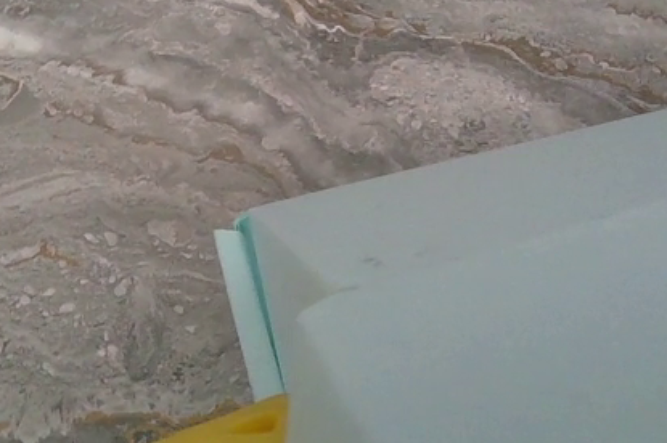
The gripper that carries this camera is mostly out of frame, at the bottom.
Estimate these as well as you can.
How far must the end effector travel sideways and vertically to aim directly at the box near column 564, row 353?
right by 0.9 inches, up by 1.1 inches
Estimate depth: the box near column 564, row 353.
2.5 inches
